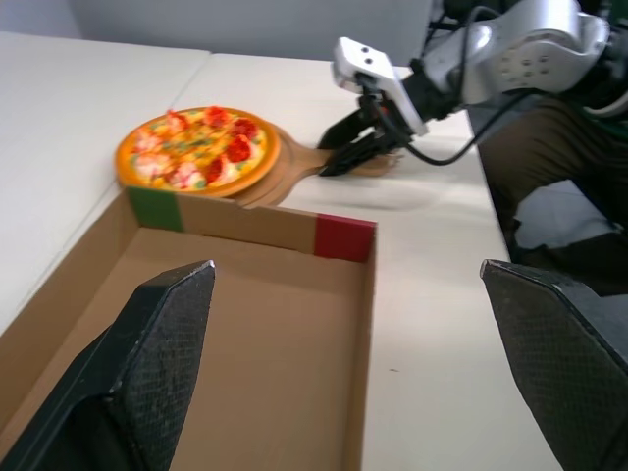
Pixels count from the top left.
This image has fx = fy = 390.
**Question:** Can you tell me which is farther away, pixel (516, 332) or pixel (108, 358)?
**Answer:** pixel (516, 332)

**Question:** Order pixel (166, 304) and pixel (573, 45) by distance to the camera: which is closest?
**Answer:** pixel (166, 304)

**Question:** More than 20 in between the camera and pixel (221, 179)? Reply YES or NO.
**Answer:** NO.

**Question:** How much is the distance from pixel (108, 358) to pixel (166, 304)? In inches, please.
**Answer:** 0.5

**Question:** depth of pixel (599, 430)
In inches, please.
**Answer:** 2.5

**Question:** So how far away from us is pixel (566, 340) in this picture? In inches, please.
**Answer:** 2.7

